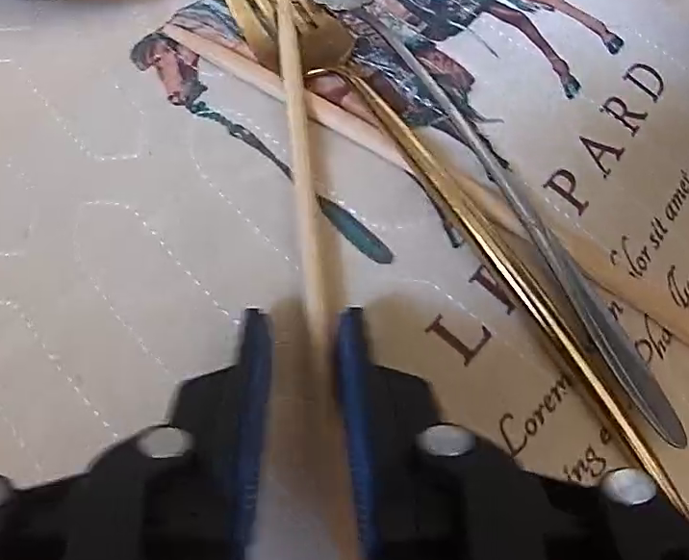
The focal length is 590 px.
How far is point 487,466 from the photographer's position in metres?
0.079

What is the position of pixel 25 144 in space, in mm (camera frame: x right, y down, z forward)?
(-87, -35, 142)

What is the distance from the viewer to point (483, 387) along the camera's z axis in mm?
129

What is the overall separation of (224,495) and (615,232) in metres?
0.116

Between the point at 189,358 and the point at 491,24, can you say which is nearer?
the point at 189,358

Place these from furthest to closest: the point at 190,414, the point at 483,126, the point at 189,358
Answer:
the point at 483,126 → the point at 189,358 → the point at 190,414

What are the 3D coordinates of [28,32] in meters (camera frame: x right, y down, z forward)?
(-0.098, -0.074, 0.153)

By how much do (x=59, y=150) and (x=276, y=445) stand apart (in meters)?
0.094

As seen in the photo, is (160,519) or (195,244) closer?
(160,519)

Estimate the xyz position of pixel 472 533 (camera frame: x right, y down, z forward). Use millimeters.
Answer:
(16, 31, 67)

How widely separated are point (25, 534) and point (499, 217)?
12.0 centimetres

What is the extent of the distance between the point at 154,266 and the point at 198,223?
0.049ft

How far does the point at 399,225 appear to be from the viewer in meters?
0.140

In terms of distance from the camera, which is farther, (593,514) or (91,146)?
(91,146)

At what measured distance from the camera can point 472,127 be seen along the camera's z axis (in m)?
0.147

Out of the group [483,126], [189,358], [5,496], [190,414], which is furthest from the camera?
[483,126]

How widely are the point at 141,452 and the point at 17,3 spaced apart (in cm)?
15.8

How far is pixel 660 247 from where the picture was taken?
5.57 inches

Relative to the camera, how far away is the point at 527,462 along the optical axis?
0.124m

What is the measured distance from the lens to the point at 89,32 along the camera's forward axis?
0.507 ft

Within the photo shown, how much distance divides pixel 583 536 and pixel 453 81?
12.2cm

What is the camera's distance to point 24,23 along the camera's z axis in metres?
0.154

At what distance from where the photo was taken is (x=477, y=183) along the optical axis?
0.144 metres
